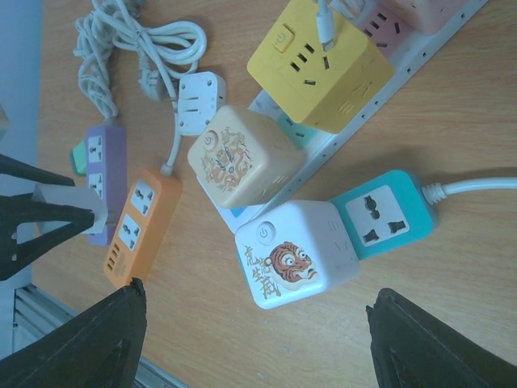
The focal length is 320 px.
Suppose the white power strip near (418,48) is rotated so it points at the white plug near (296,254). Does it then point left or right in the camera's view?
Left.
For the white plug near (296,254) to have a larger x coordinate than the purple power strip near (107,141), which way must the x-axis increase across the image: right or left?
Right.
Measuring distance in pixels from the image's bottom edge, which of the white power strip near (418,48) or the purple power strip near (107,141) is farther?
The white power strip.
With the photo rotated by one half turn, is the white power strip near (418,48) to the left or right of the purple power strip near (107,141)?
Left.
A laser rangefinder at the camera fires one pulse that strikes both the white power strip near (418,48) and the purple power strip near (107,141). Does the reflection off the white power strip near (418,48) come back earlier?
Yes.
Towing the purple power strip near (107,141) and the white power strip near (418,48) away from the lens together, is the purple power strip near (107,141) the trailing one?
No.
